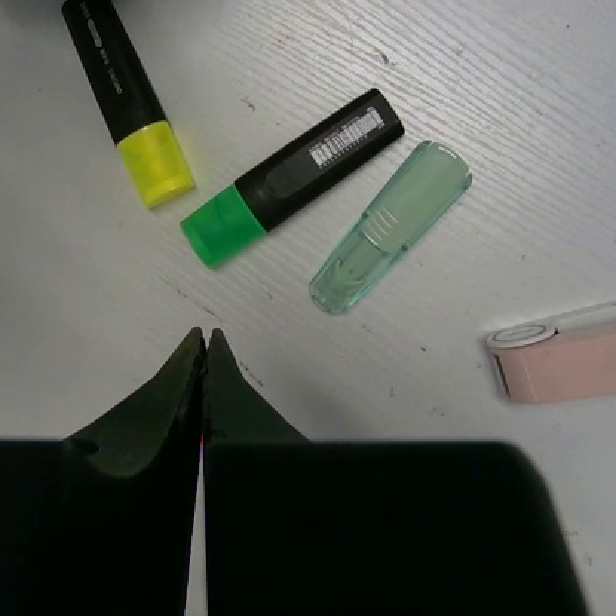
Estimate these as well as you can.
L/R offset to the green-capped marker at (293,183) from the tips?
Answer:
Right by 3.3cm.
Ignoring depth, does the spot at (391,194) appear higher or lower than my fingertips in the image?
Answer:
Higher.
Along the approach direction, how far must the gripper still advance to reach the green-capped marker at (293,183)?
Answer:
~10.9cm.
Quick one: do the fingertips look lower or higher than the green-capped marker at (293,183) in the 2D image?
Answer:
Lower.
